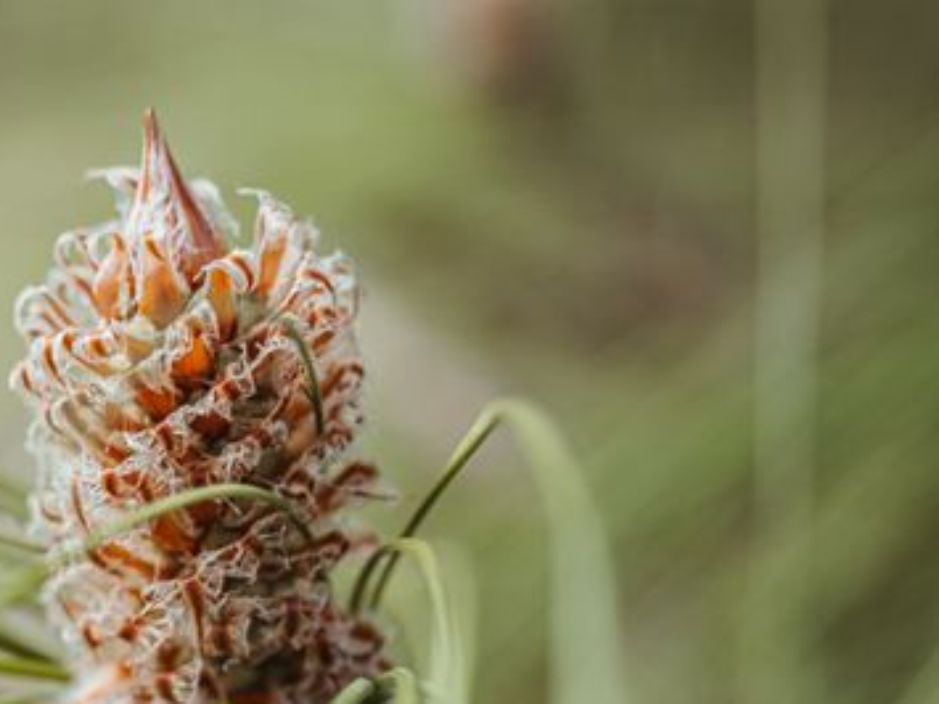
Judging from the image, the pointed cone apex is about 13 mm long.
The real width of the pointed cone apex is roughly 5 mm.
